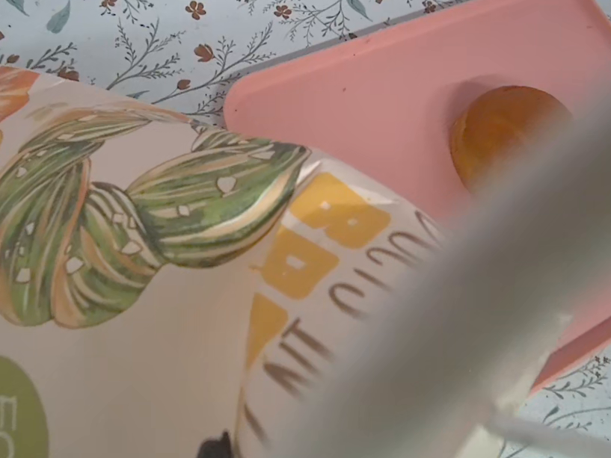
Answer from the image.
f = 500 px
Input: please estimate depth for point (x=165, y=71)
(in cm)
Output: About 37.0 centimeters
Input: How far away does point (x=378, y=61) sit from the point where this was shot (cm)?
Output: About 42.3 centimeters
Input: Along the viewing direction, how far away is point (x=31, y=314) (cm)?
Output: About 11.2 centimeters
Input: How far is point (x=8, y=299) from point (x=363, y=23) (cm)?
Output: About 39.0 centimeters
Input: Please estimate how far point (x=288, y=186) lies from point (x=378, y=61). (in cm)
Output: About 32.9 centimeters
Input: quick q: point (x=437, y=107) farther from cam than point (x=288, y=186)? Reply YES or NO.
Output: YES
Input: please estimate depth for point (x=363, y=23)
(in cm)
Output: About 43.7 centimeters
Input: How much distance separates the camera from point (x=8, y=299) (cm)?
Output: About 11.5 centimeters
